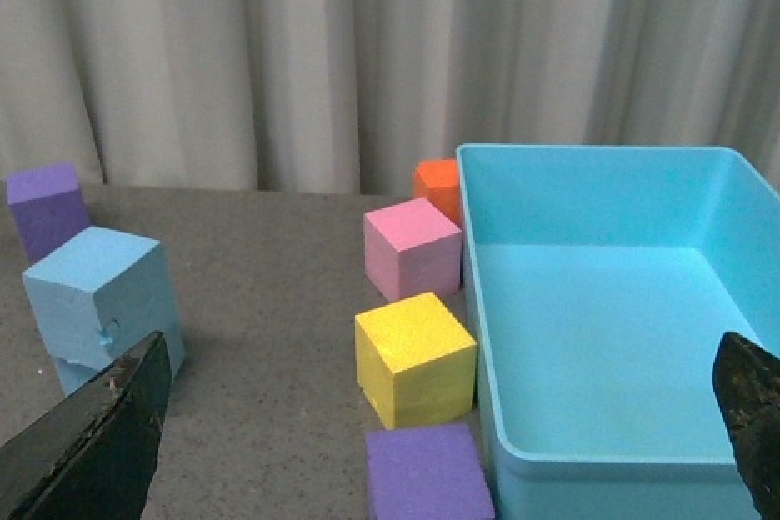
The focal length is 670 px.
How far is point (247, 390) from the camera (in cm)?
46.6
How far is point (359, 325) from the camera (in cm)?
42.9
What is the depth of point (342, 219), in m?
0.667
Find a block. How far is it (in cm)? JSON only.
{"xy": [415, 355], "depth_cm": 40.4}
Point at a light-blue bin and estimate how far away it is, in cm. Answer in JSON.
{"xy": [615, 259], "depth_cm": 60.0}
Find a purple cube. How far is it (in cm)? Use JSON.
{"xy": [430, 500], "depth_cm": 32.2}
